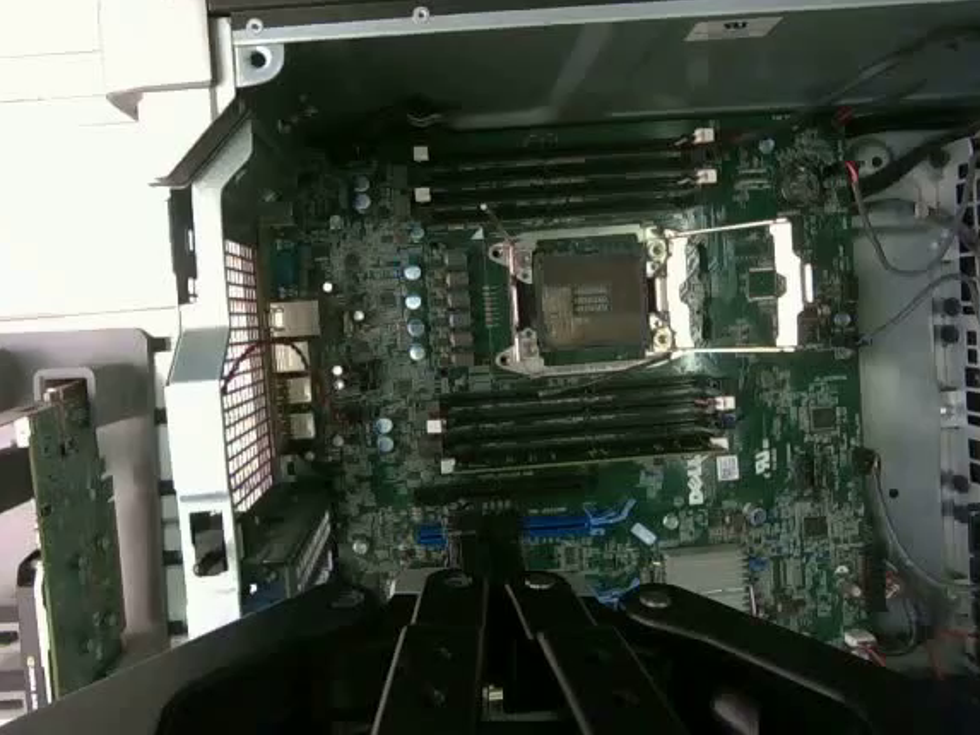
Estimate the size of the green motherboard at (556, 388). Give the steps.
Actual size ≈ 30.4 cm
Opposite edges: (282, 400), (858, 375)
Size in pixels = √((858 - 282)² + (400 - 375)²) = 577 px
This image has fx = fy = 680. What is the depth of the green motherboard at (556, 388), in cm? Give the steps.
Depth = focal length · actual size / size in pixels = 680 · 30.4 / 577 = 35.8 cm
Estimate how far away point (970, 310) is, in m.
0.360
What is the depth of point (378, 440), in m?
0.350
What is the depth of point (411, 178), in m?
0.349
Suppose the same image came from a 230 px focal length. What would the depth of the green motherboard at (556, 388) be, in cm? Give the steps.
Depth = focal length · actual size / size in pixels = 230 · 30.4 / 577 = 12.1 cm
